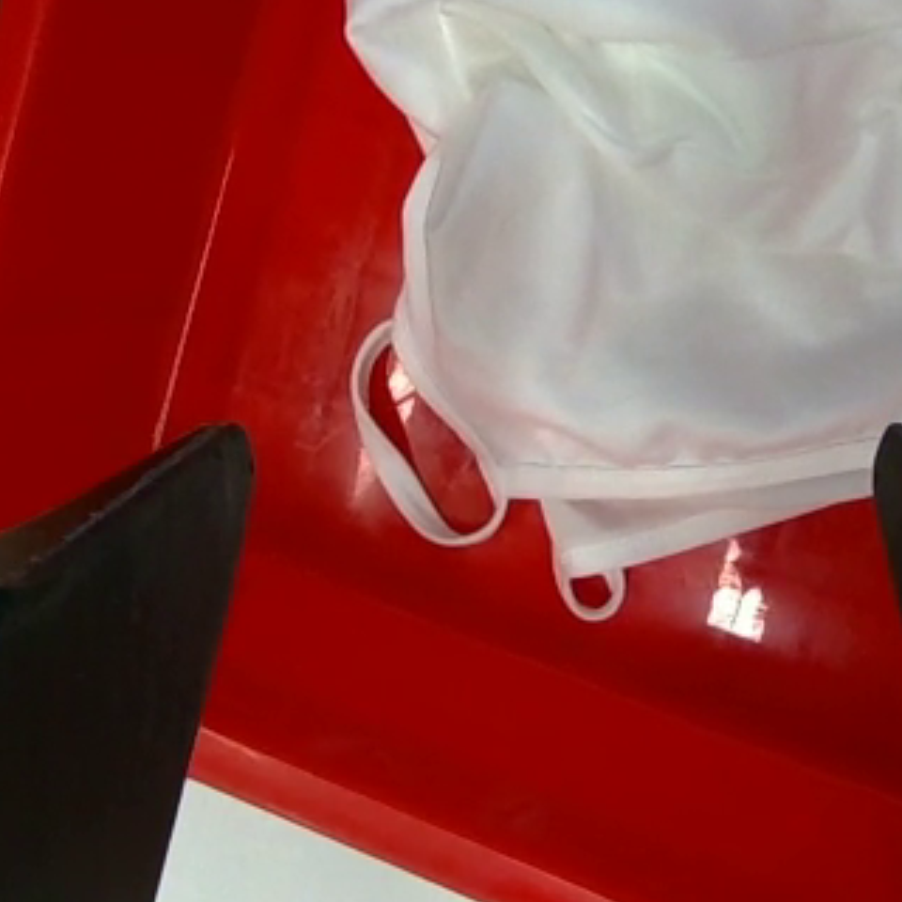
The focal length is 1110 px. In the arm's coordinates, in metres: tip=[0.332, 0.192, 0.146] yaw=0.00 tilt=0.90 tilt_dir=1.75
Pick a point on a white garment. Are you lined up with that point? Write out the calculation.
White garment: pixel (807, 162)
Going straight down, the gripper lands at: (662, 397)
Error right in the image ≈ 0.032 m
Error up in the image ≈ 0.051 m
Image right, in the arm's axes = (cos(yaw), sin(yaw)) = (cos(0.00), sin(0.00)) = (1.000, 0.000)
Image up, in the arm's axes = (-sin(yaw), cos(yaw)) = (0.000, 1.000)
Move = error right · image right + error up · image up = 0.032 · (1.000, 0.000) + 0.051 · (0.000, 1.000) = (0.032, 0.051) m
New position = tip + move = (0.332, 0.192) + (0.032, 0.051) = (0.364, 0.243) m
Length of the move = √(0.032² + 0.051²) = 0.060 m
Lined up (within 0.02 m)? 0.060 ≥ 0.02, so no
